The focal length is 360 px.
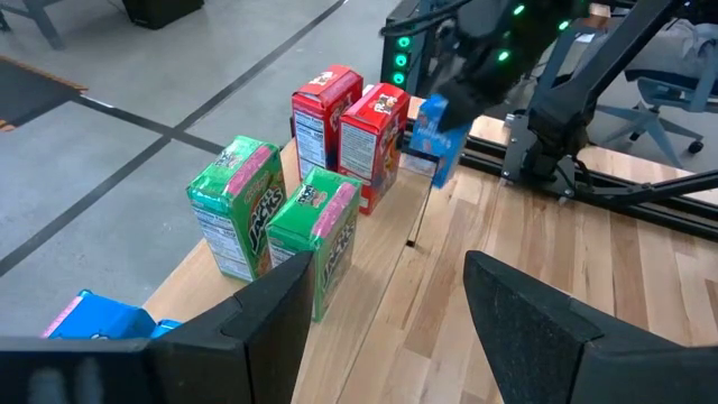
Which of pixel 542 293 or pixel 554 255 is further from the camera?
pixel 554 255

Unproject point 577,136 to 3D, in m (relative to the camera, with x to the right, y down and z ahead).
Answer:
(0.342, -0.109, 0.571)

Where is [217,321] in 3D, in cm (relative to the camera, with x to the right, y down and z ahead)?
(-2.5, 2.0, 6.4)

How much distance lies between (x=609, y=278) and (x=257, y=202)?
0.538 meters

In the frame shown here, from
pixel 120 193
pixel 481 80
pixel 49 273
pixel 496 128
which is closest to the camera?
pixel 481 80

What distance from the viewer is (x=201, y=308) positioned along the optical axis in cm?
33.1

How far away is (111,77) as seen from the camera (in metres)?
2.394

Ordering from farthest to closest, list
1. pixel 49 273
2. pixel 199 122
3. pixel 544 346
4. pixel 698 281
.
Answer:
1. pixel 199 122
2. pixel 49 273
3. pixel 698 281
4. pixel 544 346

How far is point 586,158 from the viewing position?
73.2 centimetres

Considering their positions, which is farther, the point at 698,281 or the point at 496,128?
the point at 496,128

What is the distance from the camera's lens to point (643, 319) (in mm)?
506

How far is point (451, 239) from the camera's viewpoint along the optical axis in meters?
0.584

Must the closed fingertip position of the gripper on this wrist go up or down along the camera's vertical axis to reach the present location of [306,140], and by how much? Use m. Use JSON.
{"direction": "up", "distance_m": 0.087}

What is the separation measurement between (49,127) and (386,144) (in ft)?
8.087

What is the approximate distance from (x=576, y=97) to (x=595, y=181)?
210 millimetres

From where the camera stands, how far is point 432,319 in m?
0.492

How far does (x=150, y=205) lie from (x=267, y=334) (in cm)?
188.5

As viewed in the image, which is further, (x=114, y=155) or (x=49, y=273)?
(x=114, y=155)

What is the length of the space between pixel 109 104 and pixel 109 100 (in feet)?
0.187

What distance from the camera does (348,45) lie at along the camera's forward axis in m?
2.888

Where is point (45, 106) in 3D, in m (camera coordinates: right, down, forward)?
(-1.886, -0.592, 2.146)

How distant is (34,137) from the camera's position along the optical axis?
1961 mm

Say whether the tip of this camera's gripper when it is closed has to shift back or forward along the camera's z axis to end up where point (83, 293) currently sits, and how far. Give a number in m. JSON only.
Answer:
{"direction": "forward", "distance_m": 0.093}

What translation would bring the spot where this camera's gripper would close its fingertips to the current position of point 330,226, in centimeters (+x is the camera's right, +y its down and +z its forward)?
(-3.1, -0.5, 14.2)

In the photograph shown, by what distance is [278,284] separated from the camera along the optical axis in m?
0.081

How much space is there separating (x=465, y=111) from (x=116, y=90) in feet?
8.587

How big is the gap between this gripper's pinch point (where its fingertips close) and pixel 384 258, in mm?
272
